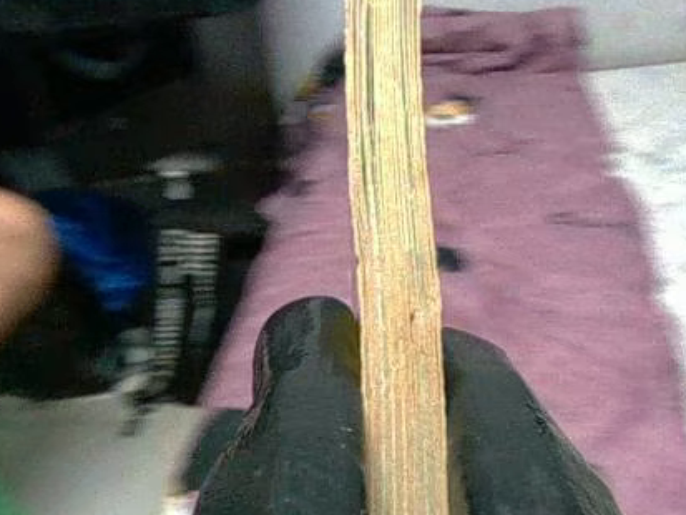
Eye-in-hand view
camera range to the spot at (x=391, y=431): 6.9 centimeters
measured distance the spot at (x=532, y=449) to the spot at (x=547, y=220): 75.9 centimeters
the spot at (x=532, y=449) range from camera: 6.5 centimeters
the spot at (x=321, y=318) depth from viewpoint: 8.7 centimeters
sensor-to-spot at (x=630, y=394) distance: 51.5 centimeters
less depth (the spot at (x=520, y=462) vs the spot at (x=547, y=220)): the spot at (x=520, y=462)
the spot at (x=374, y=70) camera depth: 8.9 centimeters
